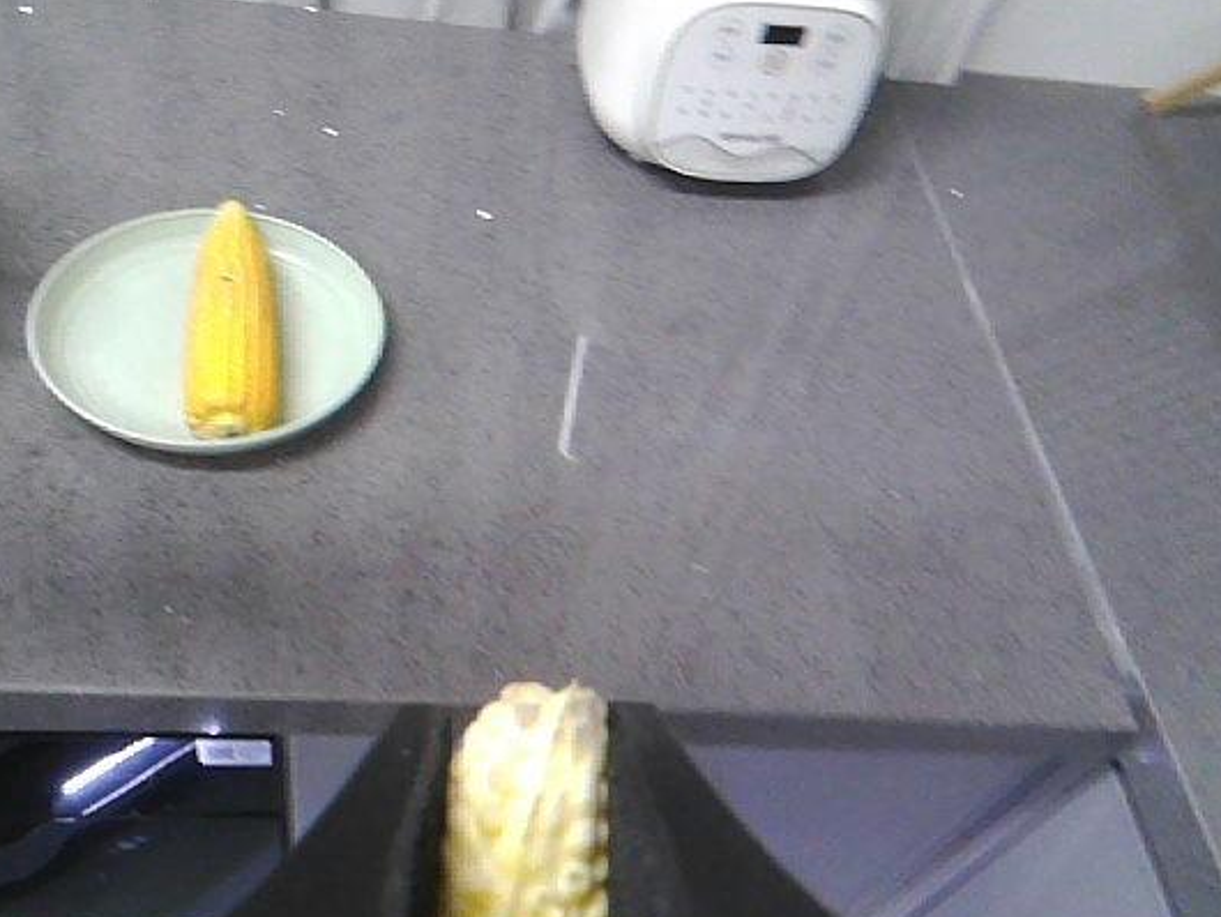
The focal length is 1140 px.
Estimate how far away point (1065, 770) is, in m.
0.61
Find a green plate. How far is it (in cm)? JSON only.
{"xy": [109, 309], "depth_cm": 67.2}
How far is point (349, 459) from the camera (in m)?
0.64
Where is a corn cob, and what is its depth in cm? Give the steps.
Location: (233, 379)
Endpoints: (190, 319), (275, 319)
Apparent span = 275 - 190 = 85 px
Physical span ≈ 4.7 cm
Depth = focal length · physical span / apparent span = 1140 · 4.7 / 85 = 63.0 cm
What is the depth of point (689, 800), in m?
0.10
